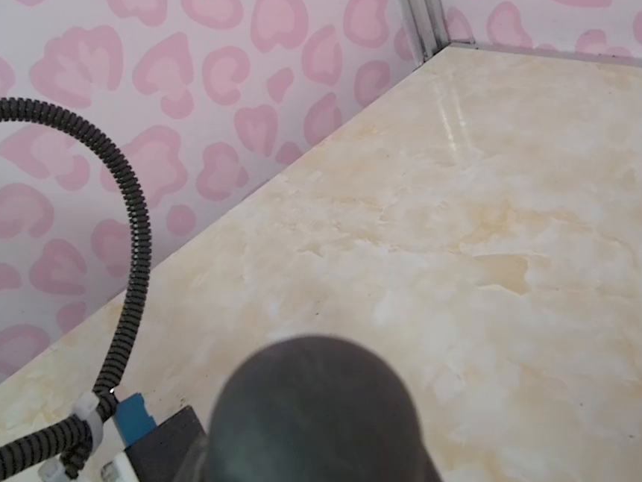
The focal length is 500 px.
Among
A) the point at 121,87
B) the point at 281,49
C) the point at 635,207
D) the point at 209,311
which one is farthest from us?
the point at 281,49

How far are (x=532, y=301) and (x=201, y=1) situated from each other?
405 mm

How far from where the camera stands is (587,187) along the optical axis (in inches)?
13.30

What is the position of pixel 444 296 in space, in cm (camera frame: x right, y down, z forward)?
(7.5, 3.0, 32.1)

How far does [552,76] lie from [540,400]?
11.69 inches

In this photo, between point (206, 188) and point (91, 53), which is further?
point (206, 188)

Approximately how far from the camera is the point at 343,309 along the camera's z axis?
1.143 feet

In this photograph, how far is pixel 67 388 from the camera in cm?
40.4

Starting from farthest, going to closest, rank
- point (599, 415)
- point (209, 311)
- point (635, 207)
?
point (209, 311), point (635, 207), point (599, 415)

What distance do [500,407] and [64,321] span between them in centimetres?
45.6

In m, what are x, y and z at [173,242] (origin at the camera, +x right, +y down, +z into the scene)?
(-0.169, -0.001, 0.567)

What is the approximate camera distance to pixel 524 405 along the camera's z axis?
25.8 centimetres

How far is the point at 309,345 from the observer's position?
7.4 centimetres

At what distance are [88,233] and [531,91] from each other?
451 mm

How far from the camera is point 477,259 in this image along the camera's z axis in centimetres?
33.3

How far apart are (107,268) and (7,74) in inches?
8.22

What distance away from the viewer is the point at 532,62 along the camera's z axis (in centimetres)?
47.3

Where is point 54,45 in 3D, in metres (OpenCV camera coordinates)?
(-0.247, -0.170, 0.438)

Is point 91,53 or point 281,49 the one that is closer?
point 91,53

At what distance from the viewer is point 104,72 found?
0.469 metres

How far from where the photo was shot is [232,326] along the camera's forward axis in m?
0.380

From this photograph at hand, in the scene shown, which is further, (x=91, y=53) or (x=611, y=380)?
(x=91, y=53)

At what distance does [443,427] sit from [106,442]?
159 mm
